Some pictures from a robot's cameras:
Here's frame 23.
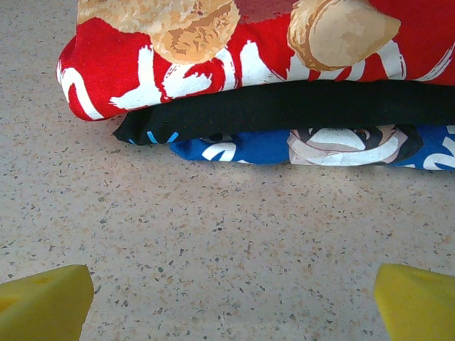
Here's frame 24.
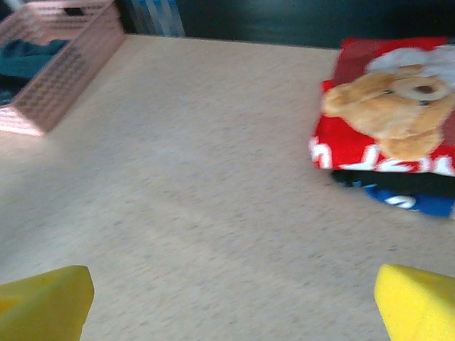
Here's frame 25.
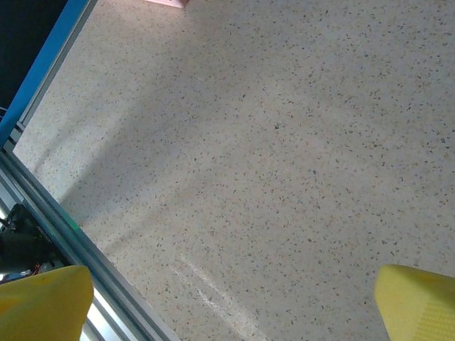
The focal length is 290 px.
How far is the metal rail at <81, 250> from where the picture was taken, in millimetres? I'd say 437 mm.
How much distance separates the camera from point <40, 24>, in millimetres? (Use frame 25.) Depth: 597 mm.
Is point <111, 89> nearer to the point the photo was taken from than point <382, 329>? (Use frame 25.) no
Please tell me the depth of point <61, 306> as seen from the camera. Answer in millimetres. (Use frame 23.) Depth: 79 mm.
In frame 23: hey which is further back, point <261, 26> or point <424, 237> The farther one is point <424, 237>.
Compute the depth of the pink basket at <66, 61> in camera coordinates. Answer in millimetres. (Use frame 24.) Roughly 530 mm from the viewpoint.
